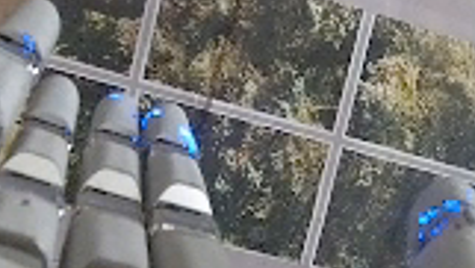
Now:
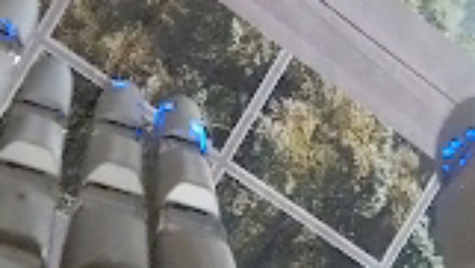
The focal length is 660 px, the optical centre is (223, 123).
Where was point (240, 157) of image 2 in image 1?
[352, 129]
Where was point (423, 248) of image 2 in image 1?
out of view
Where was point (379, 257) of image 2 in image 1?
out of view
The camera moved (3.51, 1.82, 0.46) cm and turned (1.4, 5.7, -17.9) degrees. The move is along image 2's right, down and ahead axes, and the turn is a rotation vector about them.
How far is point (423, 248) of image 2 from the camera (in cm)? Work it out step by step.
Same point in image 1: out of view, so can't triangulate
Estimated depth: about 66.3 cm
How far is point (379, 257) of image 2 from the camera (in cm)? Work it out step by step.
Same point in image 1: out of view, so can't triangulate
Estimated depth: about 65.6 cm
